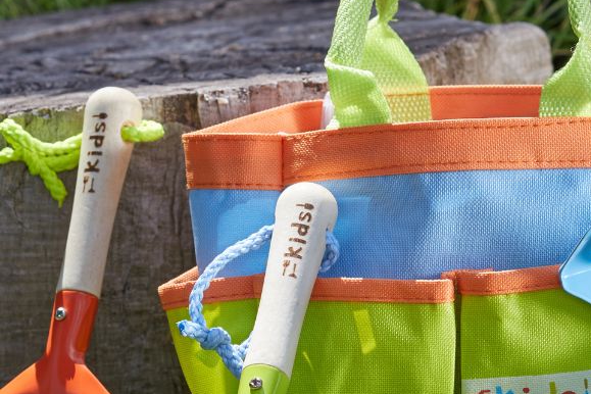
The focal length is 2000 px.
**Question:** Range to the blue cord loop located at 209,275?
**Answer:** 93.0 cm

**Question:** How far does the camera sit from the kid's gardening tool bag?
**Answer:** 93.9 cm

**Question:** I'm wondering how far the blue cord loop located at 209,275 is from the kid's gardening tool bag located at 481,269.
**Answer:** 12.6 cm

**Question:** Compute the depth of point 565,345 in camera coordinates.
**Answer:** 93.0 cm

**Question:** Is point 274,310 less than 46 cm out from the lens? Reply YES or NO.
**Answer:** NO

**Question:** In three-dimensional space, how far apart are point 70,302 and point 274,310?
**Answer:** 13.8 cm

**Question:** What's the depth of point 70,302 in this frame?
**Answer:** 99.1 cm

